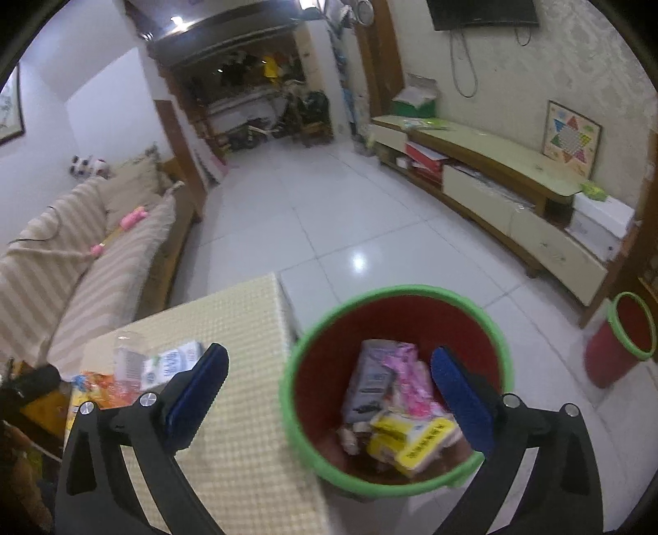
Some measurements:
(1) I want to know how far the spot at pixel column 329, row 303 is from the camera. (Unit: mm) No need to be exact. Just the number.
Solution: 944
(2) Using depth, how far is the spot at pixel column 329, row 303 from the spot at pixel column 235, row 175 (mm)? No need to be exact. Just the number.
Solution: 2390
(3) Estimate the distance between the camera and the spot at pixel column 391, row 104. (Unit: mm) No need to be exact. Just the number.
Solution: 1778
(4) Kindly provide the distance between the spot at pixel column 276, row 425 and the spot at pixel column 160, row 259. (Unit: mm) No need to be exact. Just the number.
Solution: 1075
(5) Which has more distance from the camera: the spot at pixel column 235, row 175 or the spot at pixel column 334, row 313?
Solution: spot at pixel column 235, row 175
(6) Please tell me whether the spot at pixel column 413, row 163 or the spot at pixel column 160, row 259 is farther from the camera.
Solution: spot at pixel column 413, row 163
